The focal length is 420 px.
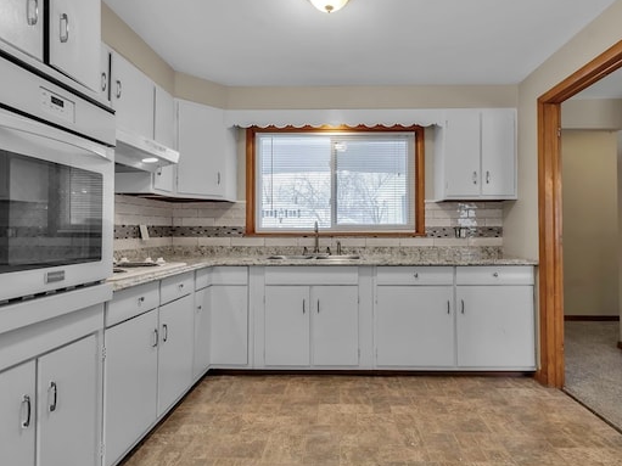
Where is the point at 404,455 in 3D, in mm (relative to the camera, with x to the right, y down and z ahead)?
(467, 1105, 2071)

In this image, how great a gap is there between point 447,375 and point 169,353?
2042mm

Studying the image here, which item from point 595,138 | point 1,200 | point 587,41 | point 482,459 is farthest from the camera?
point 595,138

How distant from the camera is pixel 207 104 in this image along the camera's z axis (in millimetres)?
3558

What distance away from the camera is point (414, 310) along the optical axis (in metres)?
3.19

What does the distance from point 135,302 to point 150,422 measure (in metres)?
0.68

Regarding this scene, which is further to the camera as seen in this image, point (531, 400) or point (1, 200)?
point (531, 400)

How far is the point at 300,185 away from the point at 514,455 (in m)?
2.66

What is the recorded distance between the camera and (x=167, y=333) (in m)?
2.50

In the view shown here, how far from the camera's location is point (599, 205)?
509 cm

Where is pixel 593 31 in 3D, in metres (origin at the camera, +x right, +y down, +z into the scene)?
(1.69, -1.21, 2.45)

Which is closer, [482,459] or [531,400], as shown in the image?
[482,459]

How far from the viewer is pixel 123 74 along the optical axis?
8.52ft

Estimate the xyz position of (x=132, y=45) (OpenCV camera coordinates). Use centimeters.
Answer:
(-114, -120, 275)

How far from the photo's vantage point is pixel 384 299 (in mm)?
3209

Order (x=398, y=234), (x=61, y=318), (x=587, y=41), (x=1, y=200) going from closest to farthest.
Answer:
(x=1, y=200), (x=61, y=318), (x=587, y=41), (x=398, y=234)

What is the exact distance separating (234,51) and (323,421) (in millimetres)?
2513

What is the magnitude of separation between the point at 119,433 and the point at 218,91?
106 inches

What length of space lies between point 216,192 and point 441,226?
6.57 ft

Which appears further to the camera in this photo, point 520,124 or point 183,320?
point 520,124

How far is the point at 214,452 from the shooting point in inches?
84.6

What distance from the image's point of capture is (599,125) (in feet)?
12.4

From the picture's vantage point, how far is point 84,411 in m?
1.67
